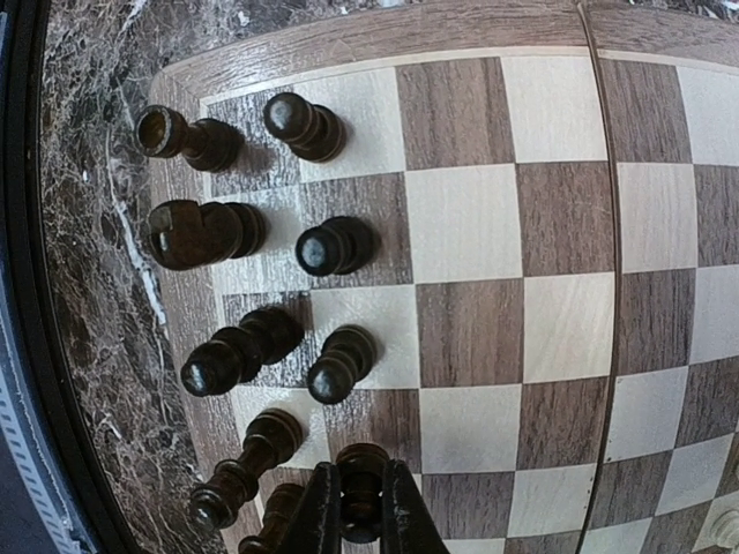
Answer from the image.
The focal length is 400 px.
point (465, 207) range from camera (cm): 10
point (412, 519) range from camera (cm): 6
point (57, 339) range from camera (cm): 17
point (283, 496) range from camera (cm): 12
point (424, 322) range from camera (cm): 11
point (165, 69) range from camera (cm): 11
